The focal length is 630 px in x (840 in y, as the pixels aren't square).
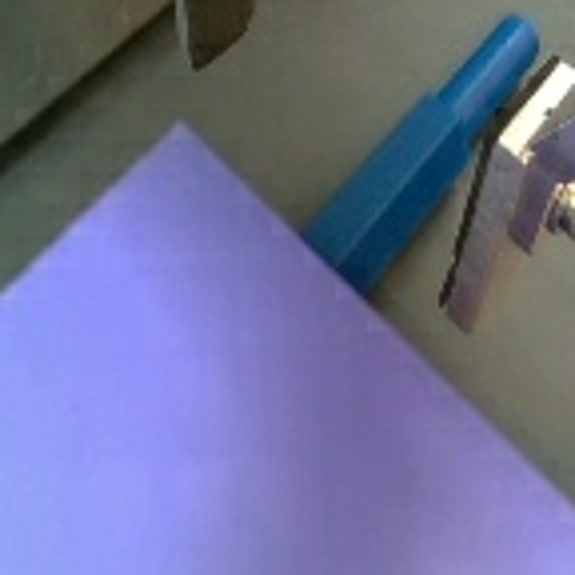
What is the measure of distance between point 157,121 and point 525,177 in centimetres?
13.1

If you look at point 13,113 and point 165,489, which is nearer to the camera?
point 165,489

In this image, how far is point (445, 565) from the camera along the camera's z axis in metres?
0.092

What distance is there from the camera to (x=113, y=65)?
0.720 feet

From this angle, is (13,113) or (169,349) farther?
(13,113)

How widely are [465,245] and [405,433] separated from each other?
0.038 m

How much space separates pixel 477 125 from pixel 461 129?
13mm

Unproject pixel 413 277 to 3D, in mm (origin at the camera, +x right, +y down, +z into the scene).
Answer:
(36, -2, 179)

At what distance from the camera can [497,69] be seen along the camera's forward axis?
0.627ft

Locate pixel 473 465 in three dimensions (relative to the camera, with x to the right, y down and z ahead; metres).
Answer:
(0.029, 0.021, 0.098)

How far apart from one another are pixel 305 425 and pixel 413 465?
0.018 meters

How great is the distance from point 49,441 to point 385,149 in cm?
10.8

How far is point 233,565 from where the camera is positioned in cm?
9.3

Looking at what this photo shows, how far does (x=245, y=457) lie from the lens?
10.0 cm

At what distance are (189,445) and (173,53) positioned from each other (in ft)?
0.485

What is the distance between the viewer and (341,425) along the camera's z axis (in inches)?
4.00

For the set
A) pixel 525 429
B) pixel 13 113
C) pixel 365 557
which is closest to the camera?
pixel 365 557

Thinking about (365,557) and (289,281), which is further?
(289,281)

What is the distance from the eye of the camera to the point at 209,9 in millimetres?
130

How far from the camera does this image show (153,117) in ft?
0.683

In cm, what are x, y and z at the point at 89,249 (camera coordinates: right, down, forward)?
(-3.7, -0.5, 11.7)

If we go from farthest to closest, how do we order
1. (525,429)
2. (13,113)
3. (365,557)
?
(13,113) → (525,429) → (365,557)

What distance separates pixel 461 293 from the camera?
0.436 feet
